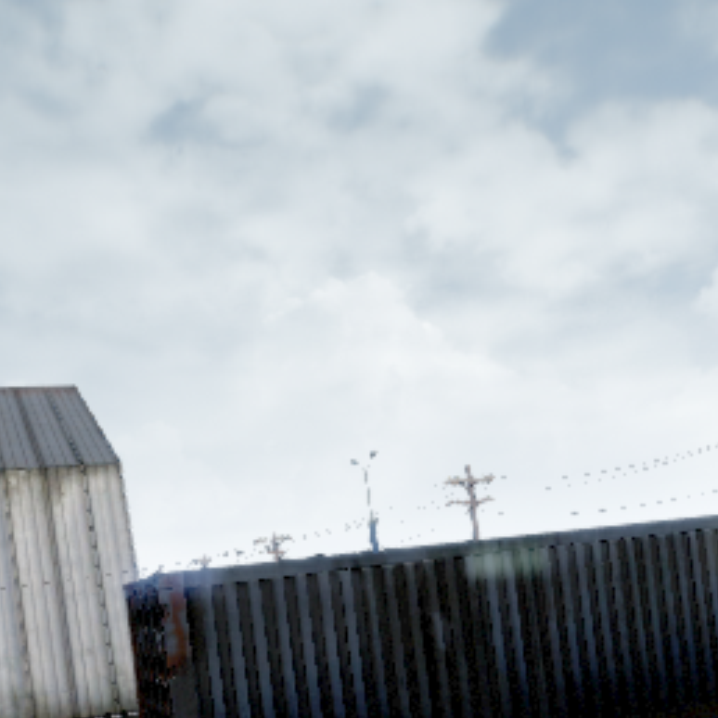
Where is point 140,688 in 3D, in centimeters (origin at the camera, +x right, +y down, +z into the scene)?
(-306, 466, 1169)

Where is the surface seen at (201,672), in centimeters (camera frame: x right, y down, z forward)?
(-183, 368, 976)

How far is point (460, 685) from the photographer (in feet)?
35.9

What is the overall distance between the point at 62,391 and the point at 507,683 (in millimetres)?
38130

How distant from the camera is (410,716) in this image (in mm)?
10545

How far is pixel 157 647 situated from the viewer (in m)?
10.4

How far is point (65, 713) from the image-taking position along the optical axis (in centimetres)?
2942

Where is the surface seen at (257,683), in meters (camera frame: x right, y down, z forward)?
(-1.21, 3.90, 9.96)

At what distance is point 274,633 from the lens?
10.2 meters

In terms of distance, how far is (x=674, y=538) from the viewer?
12.9 metres

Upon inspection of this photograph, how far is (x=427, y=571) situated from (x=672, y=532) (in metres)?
4.14

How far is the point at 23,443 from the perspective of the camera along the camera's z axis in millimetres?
36437

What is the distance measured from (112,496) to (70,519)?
183 cm

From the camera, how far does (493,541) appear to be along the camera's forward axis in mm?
11700

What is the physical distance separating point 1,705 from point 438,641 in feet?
78.4

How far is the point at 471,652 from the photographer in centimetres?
1115
